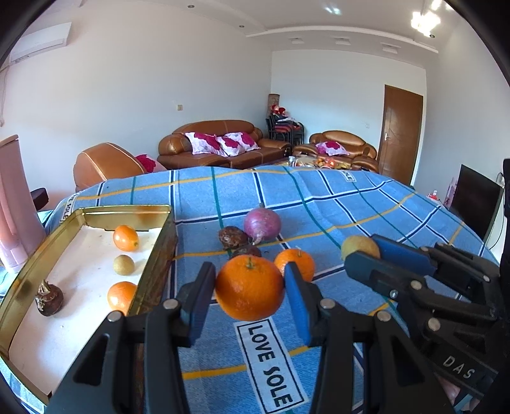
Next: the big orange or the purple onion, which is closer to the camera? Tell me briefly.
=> The big orange is closer.
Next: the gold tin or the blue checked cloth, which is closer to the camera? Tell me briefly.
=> The gold tin is closer.
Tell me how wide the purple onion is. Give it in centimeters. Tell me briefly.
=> Close to 5.1 centimeters.
